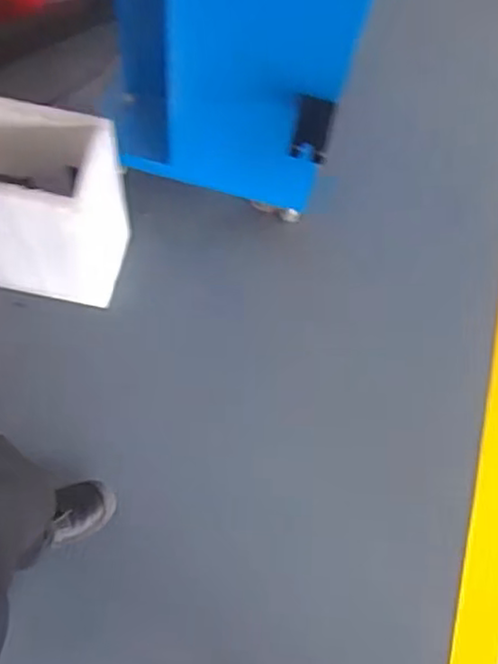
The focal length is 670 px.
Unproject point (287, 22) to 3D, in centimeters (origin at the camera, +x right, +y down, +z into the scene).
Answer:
(6.7, -53.9, 117.7)

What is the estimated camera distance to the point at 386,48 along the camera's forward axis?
71.12 inches

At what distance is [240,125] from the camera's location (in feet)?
4.591

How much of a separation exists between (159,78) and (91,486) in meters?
0.971

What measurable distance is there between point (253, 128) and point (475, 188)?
30.22 inches

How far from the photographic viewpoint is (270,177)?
1485 millimetres

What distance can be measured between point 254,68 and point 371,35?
0.644 m

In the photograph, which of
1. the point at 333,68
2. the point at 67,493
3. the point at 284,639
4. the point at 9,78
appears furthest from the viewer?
the point at 9,78

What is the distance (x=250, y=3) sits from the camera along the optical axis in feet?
3.864

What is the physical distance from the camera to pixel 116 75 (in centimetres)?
165.0

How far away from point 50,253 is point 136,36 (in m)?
0.642

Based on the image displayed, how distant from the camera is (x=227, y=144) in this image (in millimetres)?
1450

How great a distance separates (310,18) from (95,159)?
464mm

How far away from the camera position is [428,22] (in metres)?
1.754

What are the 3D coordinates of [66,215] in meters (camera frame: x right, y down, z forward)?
(-0.332, -0.211, 1.198)

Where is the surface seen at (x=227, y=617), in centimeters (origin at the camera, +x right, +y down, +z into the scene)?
(-5.4, 70.1, 163.6)

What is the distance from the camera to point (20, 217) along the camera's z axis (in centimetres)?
122.4

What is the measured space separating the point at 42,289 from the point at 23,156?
1.023 ft

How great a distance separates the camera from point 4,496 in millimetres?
714

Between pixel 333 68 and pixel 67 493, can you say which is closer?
pixel 333 68

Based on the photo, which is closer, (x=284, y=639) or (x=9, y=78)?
(x=284, y=639)

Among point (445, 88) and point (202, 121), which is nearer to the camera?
point (202, 121)

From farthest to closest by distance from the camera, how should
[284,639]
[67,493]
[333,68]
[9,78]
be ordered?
[9,78] > [284,639] > [67,493] > [333,68]
